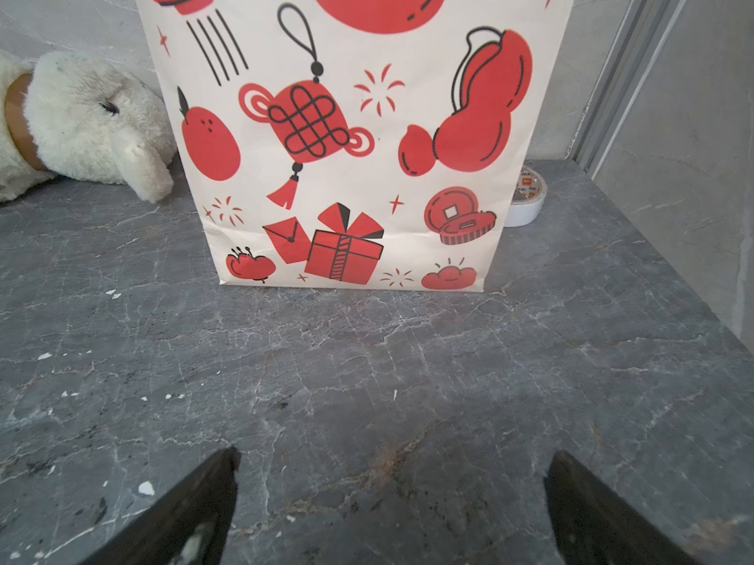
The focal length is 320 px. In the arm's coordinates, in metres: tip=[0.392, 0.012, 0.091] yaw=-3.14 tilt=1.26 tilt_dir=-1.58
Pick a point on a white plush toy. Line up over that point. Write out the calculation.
White plush toy: at (68, 116)
Going straight down, the gripper lands at: (382, 526)
Gap right in the picture: about -0.288 m
Gap up in the picture: about 0.271 m
Picture right, in the arm's axes = (cos(yaw), sin(yaw)) = (cos(-3.14), sin(-3.14)) = (-1.000, -0.002)
Picture up, in the arm's axes = (-sin(yaw), cos(yaw)) = (0.002, -1.000)
Move = gap right * picture right + gap up * picture up = -0.288 * (-1.000, -0.002) + 0.271 * (0.002, -1.000) = (0.289, -0.270) m
Goal = tip + move = (0.392, 0.012) + (0.289, -0.270) = (0.681, -0.258) m
Distance to move = sqrt(0.289^2 + (-0.270)^2) = 0.396 m
Already lined up (within 0.02 m)? 0.396 >= 0.02, so no
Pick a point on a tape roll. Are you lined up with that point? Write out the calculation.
Tape roll: at (531, 191)
Going straight down, the gripper lands at: (382, 526)
Gap right in the picture: about 0.155 m
Gap up in the picture: about 0.276 m
Picture right, in the arm's axes = (cos(yaw), sin(yaw)) = (cos(-3.14), sin(-3.14)) = (-1.000, -0.002)
Picture up, in the arm's axes = (-sin(yaw), cos(yaw)) = (0.002, -1.000)
Move = gap right * picture right + gap up * picture up = 0.155 * (-1.000, -0.002) + 0.276 * (0.002, -1.000) = (-0.154, -0.276) m
Goal = tip + move = (0.392, 0.012) + (-0.154, -0.276) = (0.238, -0.264) m
Distance to move = sqrt((-0.154)^2 + (-0.276)^2) = 0.316 m
Lined up (within 0.02 m)? 0.316 >= 0.02, so no
